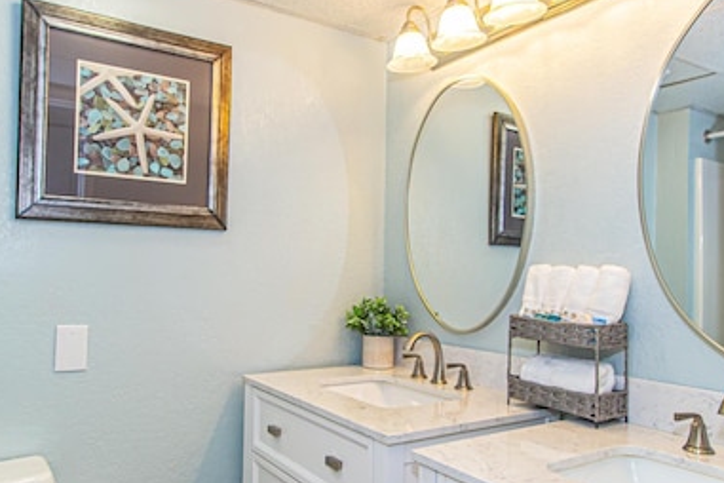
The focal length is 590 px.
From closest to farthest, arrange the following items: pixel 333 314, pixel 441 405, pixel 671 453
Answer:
pixel 671 453, pixel 441 405, pixel 333 314

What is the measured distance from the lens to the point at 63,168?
1653 mm

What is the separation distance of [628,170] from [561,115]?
0.27 metres

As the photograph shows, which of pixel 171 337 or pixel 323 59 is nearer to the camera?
pixel 171 337

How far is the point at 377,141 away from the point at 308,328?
0.77 m

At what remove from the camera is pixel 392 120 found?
2301 millimetres

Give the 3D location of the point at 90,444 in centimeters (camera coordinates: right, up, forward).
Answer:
(-79, -59, 168)

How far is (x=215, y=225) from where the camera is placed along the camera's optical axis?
1.90 m

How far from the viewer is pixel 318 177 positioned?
2.15 metres

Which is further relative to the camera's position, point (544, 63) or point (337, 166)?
point (337, 166)

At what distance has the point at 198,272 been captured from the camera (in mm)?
1881

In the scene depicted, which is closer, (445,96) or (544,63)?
(544,63)

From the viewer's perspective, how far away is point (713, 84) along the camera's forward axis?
4.32 feet

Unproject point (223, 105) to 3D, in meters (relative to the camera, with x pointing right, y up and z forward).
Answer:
(-0.45, 0.44, 1.93)

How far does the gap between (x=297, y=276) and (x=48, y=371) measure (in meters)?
0.83

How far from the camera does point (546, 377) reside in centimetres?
144

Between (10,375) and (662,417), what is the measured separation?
1.66m

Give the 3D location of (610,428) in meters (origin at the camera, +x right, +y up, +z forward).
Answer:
(0.57, -0.43, 1.35)

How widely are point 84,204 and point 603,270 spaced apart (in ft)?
4.66

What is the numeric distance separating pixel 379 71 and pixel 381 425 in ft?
4.86

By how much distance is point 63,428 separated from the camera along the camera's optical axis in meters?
1.65

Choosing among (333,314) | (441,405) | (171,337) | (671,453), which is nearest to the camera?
(671,453)

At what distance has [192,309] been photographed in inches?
73.5
